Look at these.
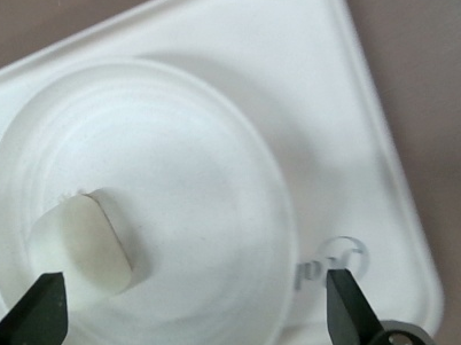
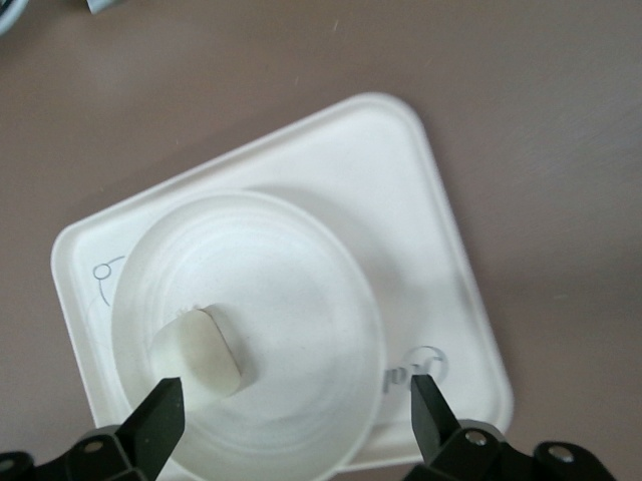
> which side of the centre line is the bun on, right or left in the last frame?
left
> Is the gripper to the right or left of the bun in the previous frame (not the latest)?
right
